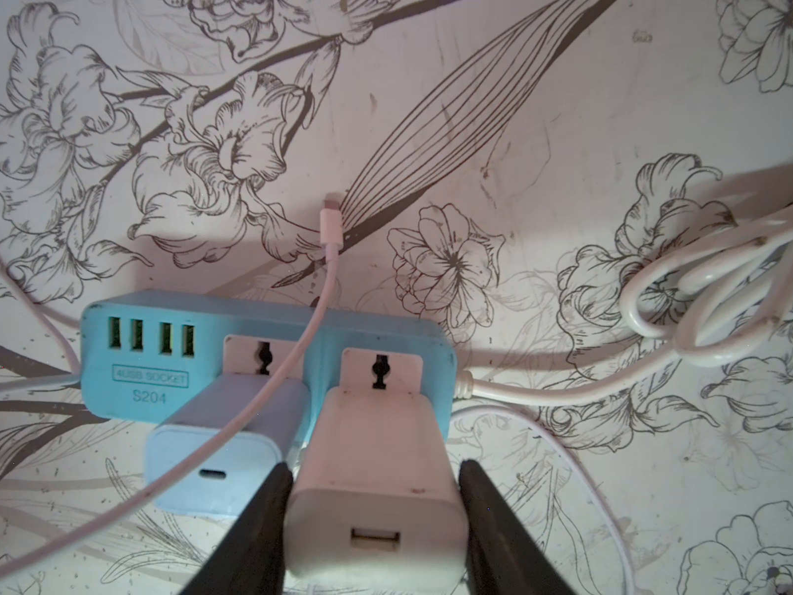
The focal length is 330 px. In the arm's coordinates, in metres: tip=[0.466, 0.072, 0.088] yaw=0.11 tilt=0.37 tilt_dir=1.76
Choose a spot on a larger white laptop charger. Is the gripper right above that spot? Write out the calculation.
Larger white laptop charger: pixel (375, 517)
Going straight down, the gripper lands at: (377, 483)
Offset right in the picture: about -0.001 m
Offset up in the picture: about 0.004 m
Picture right, in the arm's axes = (cos(yaw), sin(yaw)) = (cos(0.11), sin(0.11)) = (0.994, 0.110)
Picture up, in the arm's axes = (-sin(yaw), cos(yaw)) = (-0.110, 0.994)
Move = offset right * picture right + offset up * picture up = -0.001 * (0.994, 0.110) + 0.004 * (-0.110, 0.994) = (-0.001, 0.004) m
Target = tip + move = (0.466, 0.072) + (-0.001, 0.004) = (0.465, 0.076) m
Length of the move = sqrt((-0.001)^2 + 0.004^2) = 0.004 m
Lined up (within 0.02 m)? 0.004 < 0.02, so yes
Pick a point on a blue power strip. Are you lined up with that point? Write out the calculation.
Blue power strip: pixel (153, 335)
Going straight down, the gripper lands at: (377, 483)
Offset right in the picture: about -0.095 m
Offset up in the picture: about 0.029 m
Picture right, in the arm's axes = (cos(yaw), sin(yaw)) = (cos(0.11), sin(0.11)) = (0.994, 0.110)
Picture up, in the arm's axes = (-sin(yaw), cos(yaw)) = (-0.110, 0.994)
Move = offset right * picture right + offset up * picture up = -0.095 * (0.994, 0.110) + 0.029 * (-0.110, 0.994) = (-0.098, 0.018) m
Target = tip + move = (0.466, 0.072) + (-0.098, 0.018) = (0.368, 0.090) m
Length of the move = sqrt((-0.098)^2 + 0.018^2) = 0.100 m
Lined up (within 0.02 m)? 0.100 >= 0.02, so no
